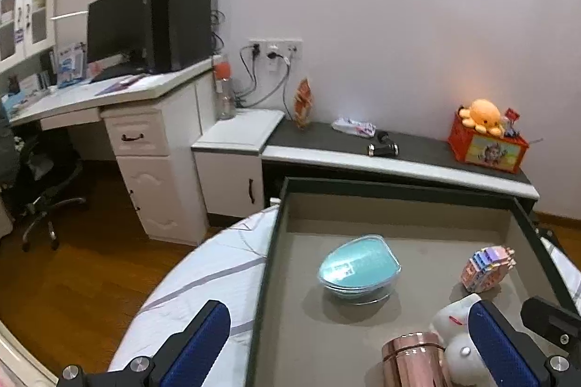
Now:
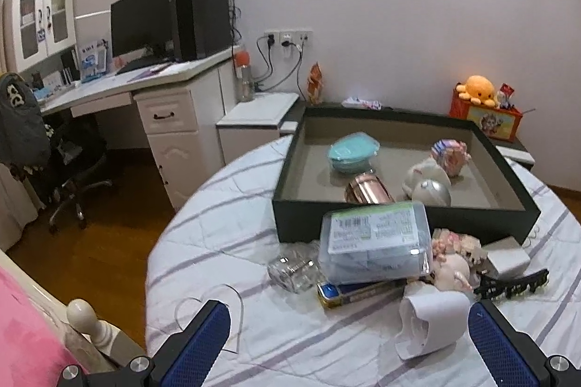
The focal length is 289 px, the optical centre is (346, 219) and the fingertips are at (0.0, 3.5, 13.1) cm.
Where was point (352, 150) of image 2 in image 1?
[361, 273]
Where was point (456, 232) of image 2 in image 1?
out of view
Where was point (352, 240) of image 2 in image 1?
out of view
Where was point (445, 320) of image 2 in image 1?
out of view
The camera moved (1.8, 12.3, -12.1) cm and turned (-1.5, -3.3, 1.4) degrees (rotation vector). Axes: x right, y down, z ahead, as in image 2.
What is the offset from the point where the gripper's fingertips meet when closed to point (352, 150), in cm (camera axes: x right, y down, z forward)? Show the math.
Same point in image 1: (361, 273)
Lens distortion: small
With the camera's turn undone = (361, 273) rotated by (1.5, 3.3, -1.4) degrees = (379, 265)
Shift in y = 265 - 150 = 115 px
Pixels from centre = 265 - 219 = 46 px
Depth = (focal length · move down - pixels from centre · move ahead) / shift = (289 · 12.3 - 46 · (-12.1)) / 115 = (3554.7 - (-556.6)) / 115 = 4111.3 / 115 = 35.8 cm
Right of the camera ≈ 0.8 cm
Down from the camera ≈ -8.7 cm
Offset = (right, down, depth) - fingertips = (0.8, -8.7, 35.8) - (0.0, 3.5, 13.1) = (0.8, -12.2, 22.7) cm
Is that point where the fingertips would close? no
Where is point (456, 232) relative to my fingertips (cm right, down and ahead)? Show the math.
Same point in image 1: out of view, so can't triangulate
Depth by eye ≈ 27.5 cm
Right of the camera ≈ 11.1 cm
Down from the camera ≈ 1.4 cm
Offset = (right, down, depth) - fingertips = (11.1, 1.4, 27.5) - (0.0, 3.5, 13.1) = (11.1, -2.1, 14.4) cm
Is that point where the fingertips would close? no
